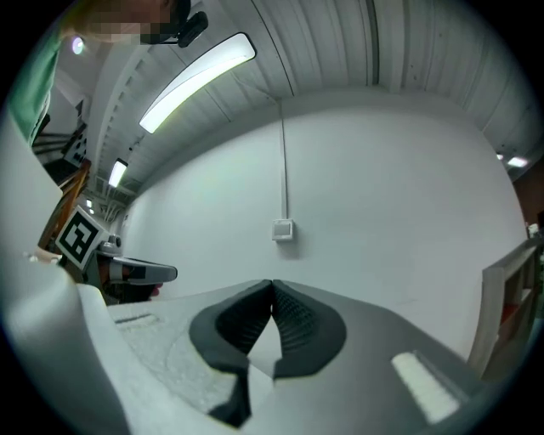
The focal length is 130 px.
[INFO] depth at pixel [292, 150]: 69.8 centimetres.
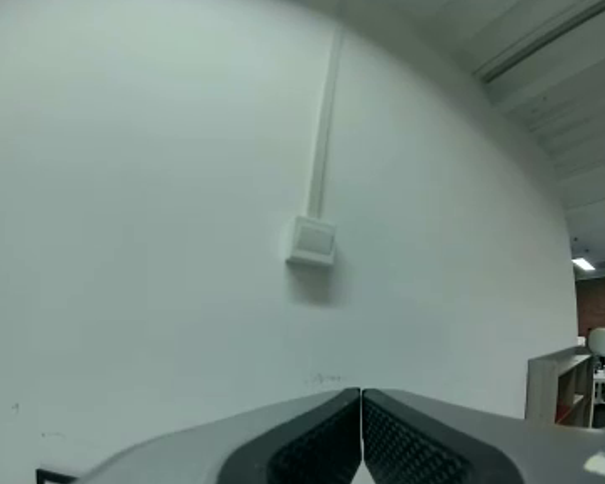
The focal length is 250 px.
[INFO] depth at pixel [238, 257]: 48.2 centimetres.
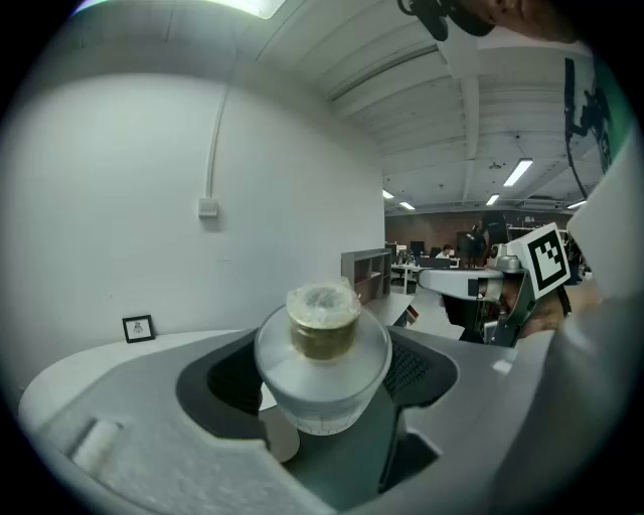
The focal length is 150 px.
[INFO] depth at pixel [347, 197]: 139.9 centimetres.
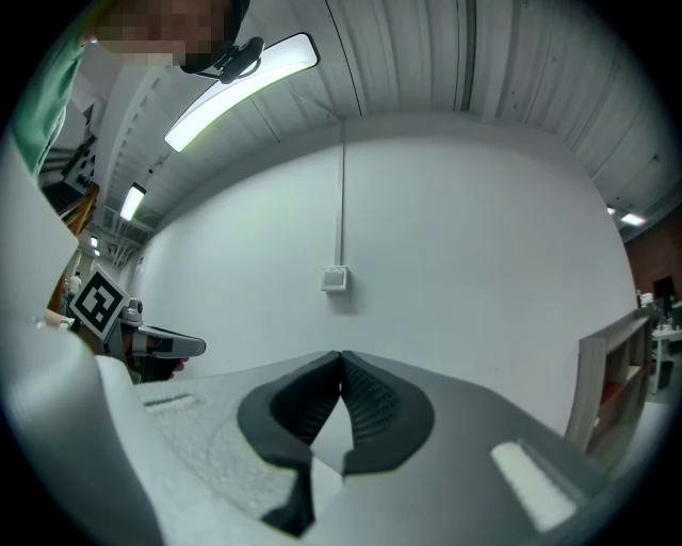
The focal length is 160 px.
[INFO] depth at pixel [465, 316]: 42.5 centimetres.
